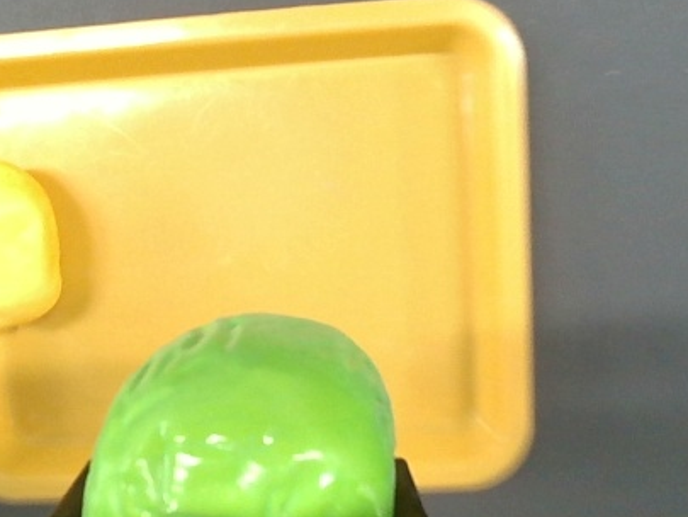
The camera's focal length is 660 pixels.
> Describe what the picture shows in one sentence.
A shiny, rounded green object is at the bottom of the view, in front of a yellow tray on a dark surface, with a rounded yellow object partly visible at the left edge.
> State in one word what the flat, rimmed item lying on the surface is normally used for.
Carrying
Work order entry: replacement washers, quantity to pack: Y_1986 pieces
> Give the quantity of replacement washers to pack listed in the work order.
Y_1986 pieces
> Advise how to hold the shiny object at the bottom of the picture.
Grip its sides gently but securely.
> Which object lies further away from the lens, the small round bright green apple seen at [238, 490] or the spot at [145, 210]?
the spot at [145, 210]
